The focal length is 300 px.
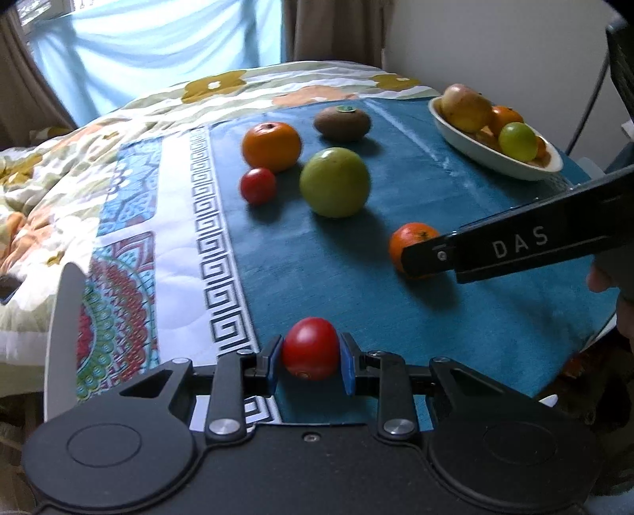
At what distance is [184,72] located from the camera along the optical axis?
1.17 metres

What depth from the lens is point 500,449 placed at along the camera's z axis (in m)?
0.05

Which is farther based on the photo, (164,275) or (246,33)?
(246,33)

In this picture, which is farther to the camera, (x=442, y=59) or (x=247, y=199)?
(x=442, y=59)

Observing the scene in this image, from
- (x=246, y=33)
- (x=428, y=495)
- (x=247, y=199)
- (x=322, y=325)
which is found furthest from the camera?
(x=246, y=33)

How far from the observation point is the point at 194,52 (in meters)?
1.11

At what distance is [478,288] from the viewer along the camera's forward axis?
193mm

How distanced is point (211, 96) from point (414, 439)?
1.16 metres

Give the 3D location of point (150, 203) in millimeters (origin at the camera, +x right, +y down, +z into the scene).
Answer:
(-158, -69, 253)

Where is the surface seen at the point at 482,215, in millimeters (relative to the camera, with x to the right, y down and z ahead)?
(159, -56, 240)

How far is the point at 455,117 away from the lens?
321 mm

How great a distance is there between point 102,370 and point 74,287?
0.222ft

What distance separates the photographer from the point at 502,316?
17.7 cm

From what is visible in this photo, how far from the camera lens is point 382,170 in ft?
0.91

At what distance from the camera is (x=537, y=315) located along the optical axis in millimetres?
174

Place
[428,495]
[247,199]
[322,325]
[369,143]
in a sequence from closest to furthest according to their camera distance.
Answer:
[428,495], [322,325], [247,199], [369,143]

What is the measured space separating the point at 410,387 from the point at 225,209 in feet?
0.70

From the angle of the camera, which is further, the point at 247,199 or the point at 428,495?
the point at 247,199

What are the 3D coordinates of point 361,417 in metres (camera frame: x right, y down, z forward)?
(0.026, 0.076, 0.144)

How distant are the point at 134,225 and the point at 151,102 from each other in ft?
3.48

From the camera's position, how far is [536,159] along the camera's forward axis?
11.92 inches

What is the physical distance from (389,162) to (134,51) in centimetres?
154.0

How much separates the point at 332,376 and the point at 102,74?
171.6cm
